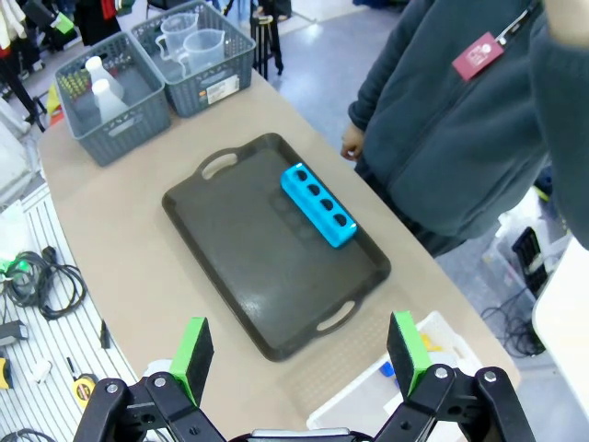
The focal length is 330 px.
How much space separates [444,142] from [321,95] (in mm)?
1633

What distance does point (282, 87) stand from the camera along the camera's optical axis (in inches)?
78.13

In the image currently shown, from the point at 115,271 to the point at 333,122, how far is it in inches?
63.10

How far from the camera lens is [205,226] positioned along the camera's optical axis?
2.074 ft

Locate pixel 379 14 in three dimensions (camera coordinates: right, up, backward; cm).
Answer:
(73.9, 186.2, -245.5)

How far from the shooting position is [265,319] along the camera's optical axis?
22.61 inches

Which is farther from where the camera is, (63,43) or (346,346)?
(63,43)

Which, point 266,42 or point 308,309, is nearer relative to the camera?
point 308,309

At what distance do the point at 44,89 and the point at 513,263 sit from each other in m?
3.30

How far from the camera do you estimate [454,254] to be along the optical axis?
5.337 ft

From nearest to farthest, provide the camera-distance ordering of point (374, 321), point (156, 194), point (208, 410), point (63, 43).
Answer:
point (208, 410) < point (374, 321) < point (156, 194) < point (63, 43)

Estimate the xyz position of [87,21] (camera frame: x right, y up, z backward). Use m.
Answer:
(-1.080, 1.068, -1.259)

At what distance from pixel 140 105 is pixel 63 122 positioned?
1.098 feet

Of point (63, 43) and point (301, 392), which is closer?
point (301, 392)

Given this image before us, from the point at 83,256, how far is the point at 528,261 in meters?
1.80

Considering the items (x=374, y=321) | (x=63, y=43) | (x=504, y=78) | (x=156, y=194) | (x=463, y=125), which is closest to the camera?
(x=504, y=78)

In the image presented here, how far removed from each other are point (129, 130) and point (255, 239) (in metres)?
0.36

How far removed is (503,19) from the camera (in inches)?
13.42

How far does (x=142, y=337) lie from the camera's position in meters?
0.55

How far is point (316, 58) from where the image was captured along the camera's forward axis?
211.2 cm

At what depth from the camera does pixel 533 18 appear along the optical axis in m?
0.30

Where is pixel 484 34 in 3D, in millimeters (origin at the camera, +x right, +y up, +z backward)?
(271, 276, -368)

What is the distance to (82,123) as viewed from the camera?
70.7cm
